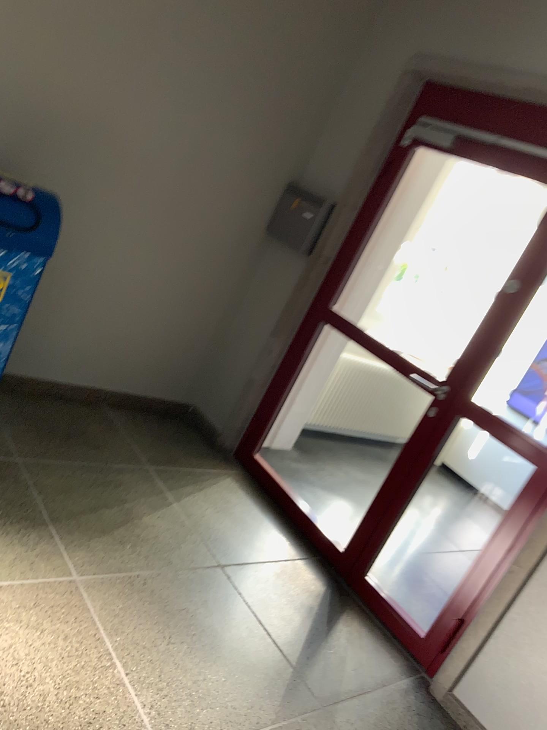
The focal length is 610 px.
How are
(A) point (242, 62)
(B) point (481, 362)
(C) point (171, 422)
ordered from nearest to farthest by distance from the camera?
(B) point (481, 362) < (A) point (242, 62) < (C) point (171, 422)

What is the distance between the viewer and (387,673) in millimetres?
2502

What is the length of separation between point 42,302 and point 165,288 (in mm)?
693

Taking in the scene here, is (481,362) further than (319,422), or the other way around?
(319,422)

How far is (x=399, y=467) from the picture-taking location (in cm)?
289

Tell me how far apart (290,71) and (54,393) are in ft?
7.11

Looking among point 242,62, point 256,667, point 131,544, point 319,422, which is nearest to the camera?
point 256,667

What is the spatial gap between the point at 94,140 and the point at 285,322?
1.40m

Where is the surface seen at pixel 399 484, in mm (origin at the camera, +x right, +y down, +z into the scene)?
(587, 576, 2885)

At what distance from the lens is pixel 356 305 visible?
13.4 feet

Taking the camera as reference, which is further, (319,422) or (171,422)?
(319,422)

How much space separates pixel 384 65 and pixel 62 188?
1.87m

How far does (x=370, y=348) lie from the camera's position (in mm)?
2977

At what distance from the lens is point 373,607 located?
2.82 metres

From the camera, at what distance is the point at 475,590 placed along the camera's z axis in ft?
8.25

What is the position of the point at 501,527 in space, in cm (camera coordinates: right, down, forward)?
(94, 68, 252)

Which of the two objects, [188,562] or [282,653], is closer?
[282,653]

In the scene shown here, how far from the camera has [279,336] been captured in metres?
3.57

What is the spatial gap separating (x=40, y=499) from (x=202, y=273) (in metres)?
1.66

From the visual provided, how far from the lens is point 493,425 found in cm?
266

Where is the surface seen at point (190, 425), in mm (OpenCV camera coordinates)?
(-535, 394, 3883)

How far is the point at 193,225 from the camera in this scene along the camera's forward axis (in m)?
3.42

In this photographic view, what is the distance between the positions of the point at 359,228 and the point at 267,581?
1890 mm
